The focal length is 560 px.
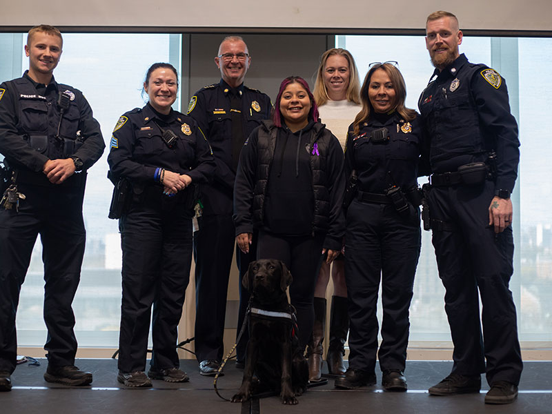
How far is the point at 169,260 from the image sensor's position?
10.1 ft

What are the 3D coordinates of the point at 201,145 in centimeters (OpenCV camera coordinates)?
(-43, -35, 323)

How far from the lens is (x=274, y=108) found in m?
3.14

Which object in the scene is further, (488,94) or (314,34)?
(314,34)

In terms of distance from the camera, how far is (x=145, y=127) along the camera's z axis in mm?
3075

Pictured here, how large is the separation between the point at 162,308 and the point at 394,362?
4.19 feet

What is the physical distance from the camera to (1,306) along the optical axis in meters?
2.87

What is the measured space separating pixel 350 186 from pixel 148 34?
6.96 ft

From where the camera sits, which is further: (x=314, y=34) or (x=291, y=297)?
(x=314, y=34)

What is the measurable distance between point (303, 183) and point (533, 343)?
2.48 meters

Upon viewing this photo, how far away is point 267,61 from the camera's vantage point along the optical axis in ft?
13.5

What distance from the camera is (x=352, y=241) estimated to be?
3.01m

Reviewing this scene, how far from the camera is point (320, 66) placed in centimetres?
355

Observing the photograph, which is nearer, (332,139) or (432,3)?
(332,139)

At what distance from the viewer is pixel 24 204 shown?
2883mm

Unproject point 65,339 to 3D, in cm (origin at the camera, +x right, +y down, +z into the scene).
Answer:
(-114, 72, 303)

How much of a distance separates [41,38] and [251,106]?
126 centimetres

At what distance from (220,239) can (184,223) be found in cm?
33

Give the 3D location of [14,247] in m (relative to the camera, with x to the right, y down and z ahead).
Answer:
(-1.35, 0.21, 2.86)

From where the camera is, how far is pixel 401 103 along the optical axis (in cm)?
310

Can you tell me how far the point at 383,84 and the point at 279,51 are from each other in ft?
4.16
